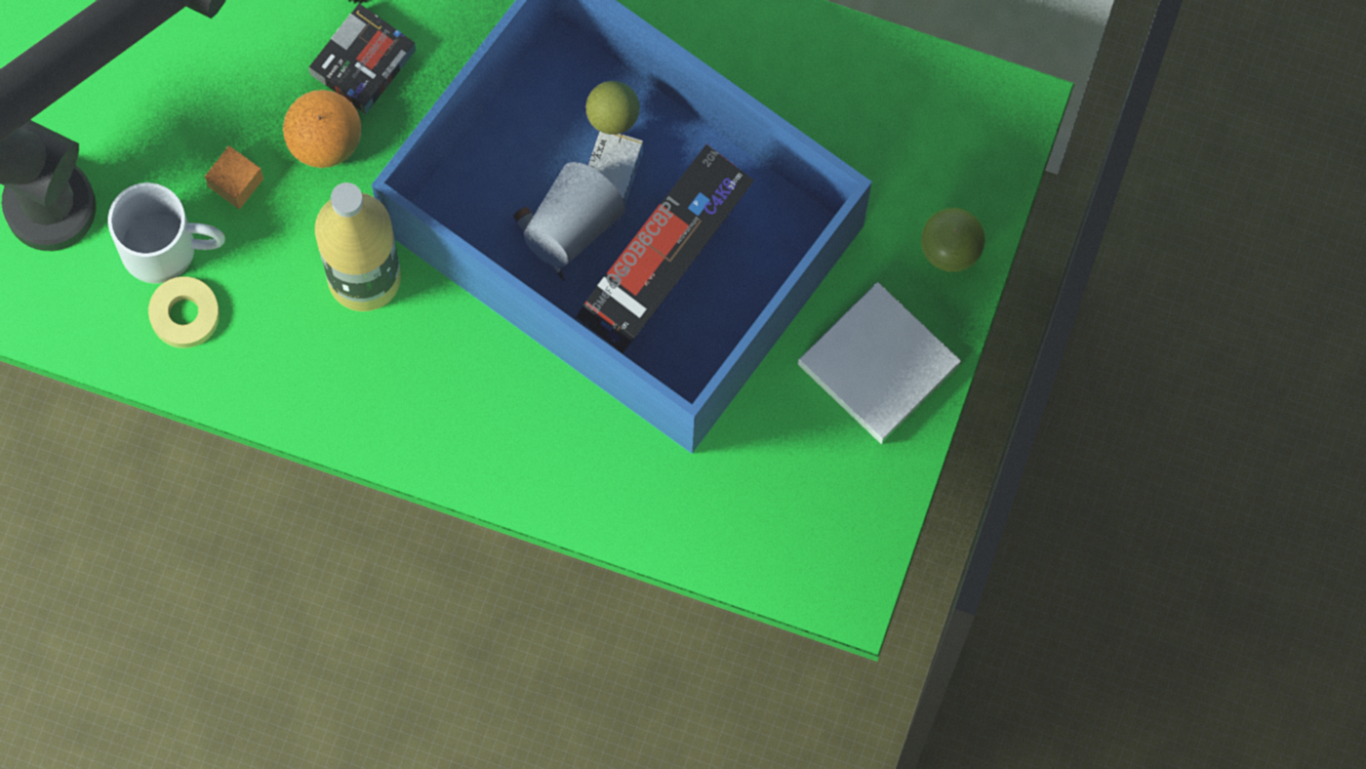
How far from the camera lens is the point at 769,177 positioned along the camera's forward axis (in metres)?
4.841

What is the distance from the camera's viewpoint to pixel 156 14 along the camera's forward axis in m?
4.490

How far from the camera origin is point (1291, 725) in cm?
547.5

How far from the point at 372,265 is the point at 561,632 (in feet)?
3.134

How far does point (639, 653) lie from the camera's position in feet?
18.001

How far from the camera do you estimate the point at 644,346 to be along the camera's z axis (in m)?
4.798

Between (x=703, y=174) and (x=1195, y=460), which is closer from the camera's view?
(x=703, y=174)

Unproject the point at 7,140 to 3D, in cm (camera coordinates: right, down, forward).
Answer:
(-64.7, -23.4, 447.3)

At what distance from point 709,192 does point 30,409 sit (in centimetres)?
121.4

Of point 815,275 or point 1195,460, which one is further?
point 1195,460

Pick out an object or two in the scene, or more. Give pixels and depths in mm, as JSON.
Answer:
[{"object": "cube", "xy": [233, 177], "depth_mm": 4796}]

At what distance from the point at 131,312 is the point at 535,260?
0.419 m

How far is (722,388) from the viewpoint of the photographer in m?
4.665

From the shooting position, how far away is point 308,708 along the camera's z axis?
5468 mm

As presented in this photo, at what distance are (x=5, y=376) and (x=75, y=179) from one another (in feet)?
2.634

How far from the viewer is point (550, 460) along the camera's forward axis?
4.773 metres

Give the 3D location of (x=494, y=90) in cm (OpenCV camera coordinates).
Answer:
(-19.6, -30.5, 484.1)
